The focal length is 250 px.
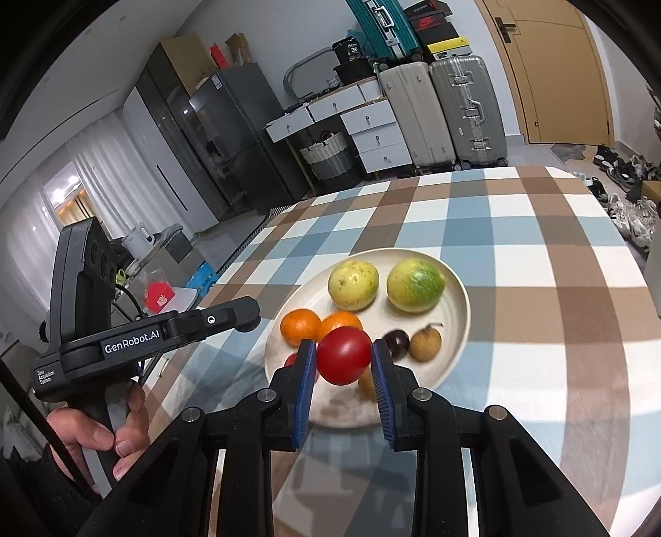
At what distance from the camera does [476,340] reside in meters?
0.189

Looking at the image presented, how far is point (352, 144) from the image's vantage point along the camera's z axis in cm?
170.8

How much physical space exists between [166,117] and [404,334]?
127.06 inches

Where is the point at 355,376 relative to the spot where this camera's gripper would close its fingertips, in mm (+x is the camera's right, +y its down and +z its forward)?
(5, 9, -6)

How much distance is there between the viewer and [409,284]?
0.680 feet

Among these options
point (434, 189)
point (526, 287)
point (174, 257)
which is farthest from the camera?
point (174, 257)

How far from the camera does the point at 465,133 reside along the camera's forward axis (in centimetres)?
119.2

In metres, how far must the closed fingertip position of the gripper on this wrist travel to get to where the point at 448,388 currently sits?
0.100

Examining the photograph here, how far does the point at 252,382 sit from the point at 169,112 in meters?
3.070

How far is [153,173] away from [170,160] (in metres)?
0.560

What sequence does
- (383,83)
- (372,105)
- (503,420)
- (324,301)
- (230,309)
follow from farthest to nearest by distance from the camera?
(372,105), (383,83), (324,301), (230,309), (503,420)

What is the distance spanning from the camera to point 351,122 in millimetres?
1445

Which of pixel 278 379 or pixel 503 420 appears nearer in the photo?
pixel 503 420

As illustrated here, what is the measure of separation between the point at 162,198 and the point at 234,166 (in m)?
1.673

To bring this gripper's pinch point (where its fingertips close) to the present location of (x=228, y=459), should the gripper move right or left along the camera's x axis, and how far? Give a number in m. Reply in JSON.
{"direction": "left", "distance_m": 0.031}

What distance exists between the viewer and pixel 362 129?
1.461 meters

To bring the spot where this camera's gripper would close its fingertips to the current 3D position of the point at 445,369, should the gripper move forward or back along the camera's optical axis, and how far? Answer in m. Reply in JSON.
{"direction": "forward", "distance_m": 0.035}

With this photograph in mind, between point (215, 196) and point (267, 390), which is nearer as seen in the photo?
point (267, 390)

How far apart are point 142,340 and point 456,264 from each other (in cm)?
28.6

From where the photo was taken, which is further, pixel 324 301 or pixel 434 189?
pixel 434 189

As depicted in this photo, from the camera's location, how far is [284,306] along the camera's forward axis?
28.4 cm

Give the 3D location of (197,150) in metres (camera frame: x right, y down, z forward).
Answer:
(-1.571, -1.464, 2.119)

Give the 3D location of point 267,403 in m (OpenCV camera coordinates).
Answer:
(-0.025, 0.039, 0.075)

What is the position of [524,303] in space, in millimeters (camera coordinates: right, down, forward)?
(165, 16, 188)

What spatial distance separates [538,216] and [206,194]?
10.461 feet

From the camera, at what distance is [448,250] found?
0.282m

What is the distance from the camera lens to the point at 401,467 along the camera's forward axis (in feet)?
0.463
